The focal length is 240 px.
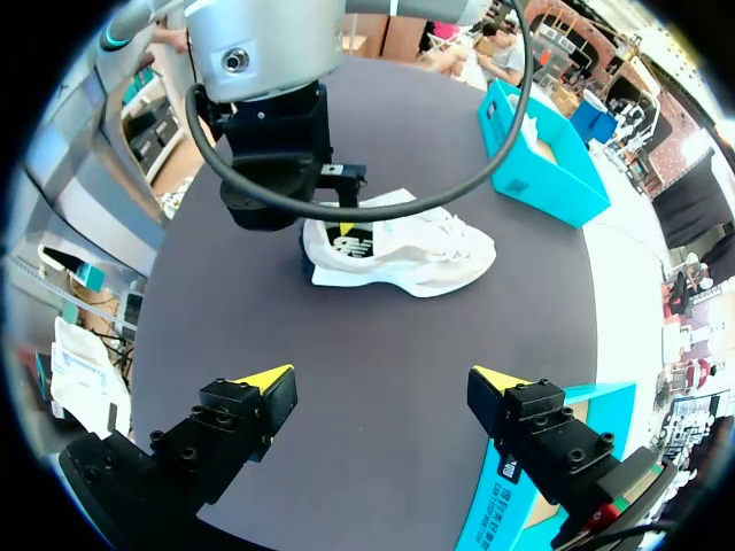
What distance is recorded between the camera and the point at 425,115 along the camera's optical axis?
515 millimetres

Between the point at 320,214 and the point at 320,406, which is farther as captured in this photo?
the point at 320,406

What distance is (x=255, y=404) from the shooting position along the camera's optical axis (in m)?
0.070

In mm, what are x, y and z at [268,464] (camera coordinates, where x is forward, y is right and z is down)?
(250, -170, 268)

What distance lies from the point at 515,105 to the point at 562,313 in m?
0.550

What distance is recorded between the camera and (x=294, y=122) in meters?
0.123

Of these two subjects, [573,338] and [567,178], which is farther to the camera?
[573,338]

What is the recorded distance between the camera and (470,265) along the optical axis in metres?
0.332

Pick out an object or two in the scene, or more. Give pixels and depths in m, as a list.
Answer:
- white shoe (402, 246): 0.280 m
- dark table (379, 332): 0.339 m

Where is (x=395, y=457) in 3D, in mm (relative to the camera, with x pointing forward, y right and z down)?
(286, 18, 256)

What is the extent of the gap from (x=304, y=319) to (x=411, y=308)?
0.513 feet

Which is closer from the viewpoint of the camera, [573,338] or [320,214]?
[320,214]

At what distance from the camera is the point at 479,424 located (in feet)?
1.042

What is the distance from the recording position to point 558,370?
36.7 centimetres

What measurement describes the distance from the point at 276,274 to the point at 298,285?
0.039 metres

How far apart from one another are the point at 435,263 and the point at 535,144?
660mm

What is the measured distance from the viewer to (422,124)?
1.631 ft

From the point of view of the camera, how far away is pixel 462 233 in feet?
1.065
